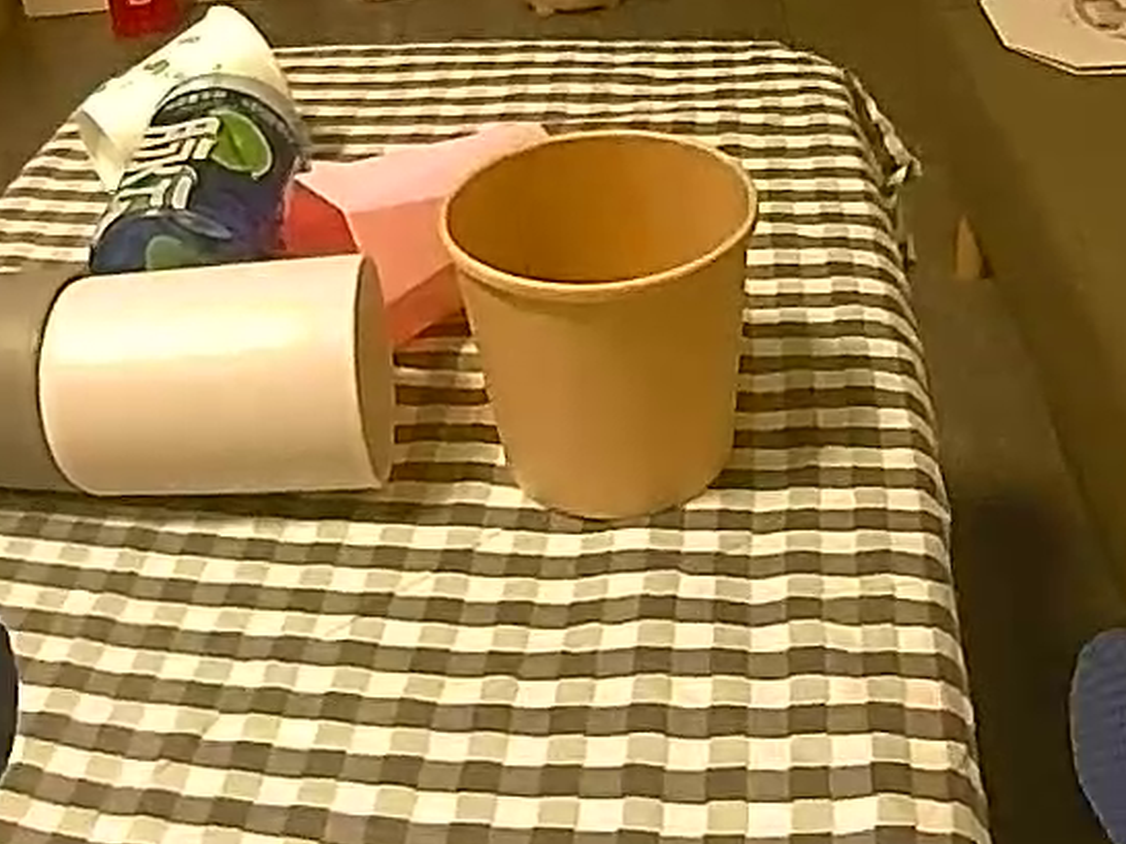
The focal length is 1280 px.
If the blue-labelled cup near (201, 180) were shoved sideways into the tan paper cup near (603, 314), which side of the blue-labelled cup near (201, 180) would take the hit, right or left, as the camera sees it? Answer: right
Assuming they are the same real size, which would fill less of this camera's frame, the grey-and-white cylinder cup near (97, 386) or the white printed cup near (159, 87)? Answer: the white printed cup
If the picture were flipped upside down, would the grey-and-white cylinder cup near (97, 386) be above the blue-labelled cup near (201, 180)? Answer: yes
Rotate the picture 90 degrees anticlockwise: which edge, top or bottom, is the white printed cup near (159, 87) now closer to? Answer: bottom
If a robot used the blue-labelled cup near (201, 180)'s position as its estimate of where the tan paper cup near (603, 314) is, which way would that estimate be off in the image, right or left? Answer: left
